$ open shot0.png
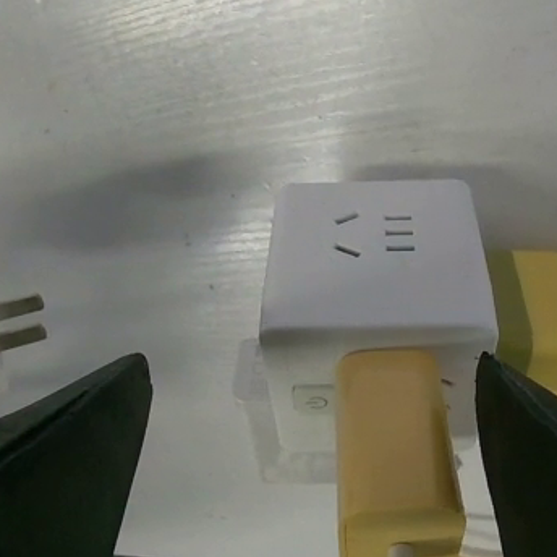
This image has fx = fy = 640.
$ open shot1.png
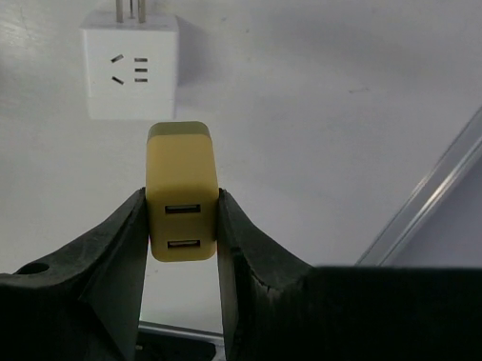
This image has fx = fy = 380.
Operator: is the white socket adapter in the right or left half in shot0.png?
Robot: right
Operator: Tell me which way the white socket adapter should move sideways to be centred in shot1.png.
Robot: right
